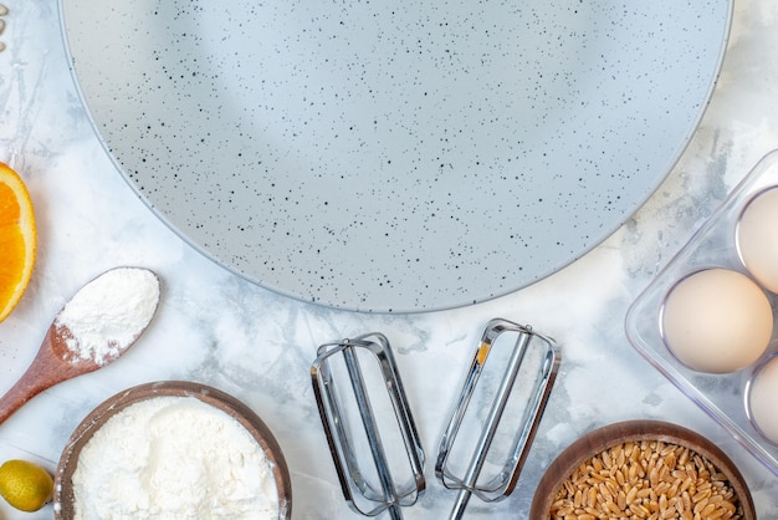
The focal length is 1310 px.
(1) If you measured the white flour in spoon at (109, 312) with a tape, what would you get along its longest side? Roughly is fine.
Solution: 5 centimeters
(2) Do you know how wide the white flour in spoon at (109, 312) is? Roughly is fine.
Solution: 3 centimeters
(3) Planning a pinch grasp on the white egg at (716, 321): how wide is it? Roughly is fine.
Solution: 4 centimeters
